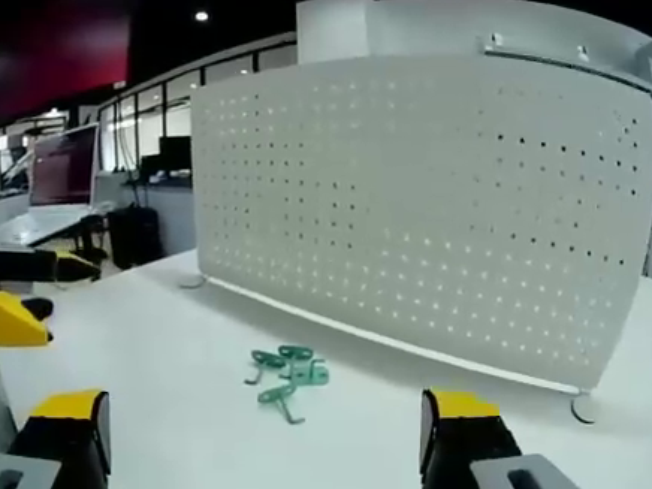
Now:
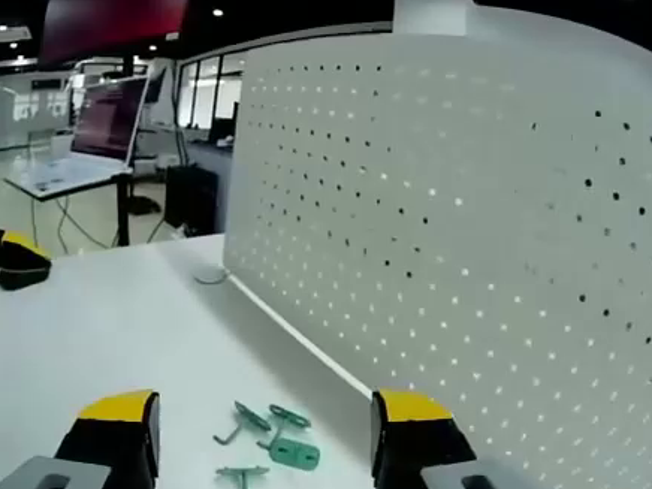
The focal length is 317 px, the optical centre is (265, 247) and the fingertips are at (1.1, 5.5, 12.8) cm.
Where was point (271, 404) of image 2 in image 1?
[280, 346]
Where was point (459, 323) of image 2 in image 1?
[412, 273]
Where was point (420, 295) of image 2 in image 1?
[374, 258]
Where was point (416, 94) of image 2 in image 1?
[332, 105]
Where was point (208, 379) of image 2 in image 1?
[220, 349]
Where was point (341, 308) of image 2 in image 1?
[312, 278]
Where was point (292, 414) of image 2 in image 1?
[298, 349]
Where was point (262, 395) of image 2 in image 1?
[270, 346]
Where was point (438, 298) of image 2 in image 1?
[389, 258]
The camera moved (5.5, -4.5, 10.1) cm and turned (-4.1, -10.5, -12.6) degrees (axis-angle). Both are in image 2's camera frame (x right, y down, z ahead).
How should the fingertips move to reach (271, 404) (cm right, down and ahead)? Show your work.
Match in image 1: (280, 346)
Lens distortion: too large to triangulate
Depth by eye ≈ 27.6 cm
Right of the camera ≈ 0.6 cm
Down from the camera ≈ 15.0 cm
From the fingertips = (right, down, depth) - fingertips = (0.6, 15.0, 27.6) - (1.1, 5.5, 12.8) = (-0.5, 9.5, 14.8) cm
Between the fingers? no
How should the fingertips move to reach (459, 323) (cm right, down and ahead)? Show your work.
Match in image 1: (412, 273)
Lens distortion: too large to triangulate
Depth by eye ≈ 22.7 cm
Right of the camera ≈ 16.5 cm
Down from the camera ≈ 6.5 cm
From the fingertips = (right, down, depth) - fingertips = (16.5, 6.5, 22.7) - (1.1, 5.5, 12.8) = (15.4, 1.0, 9.9) cm
Between the fingers? no
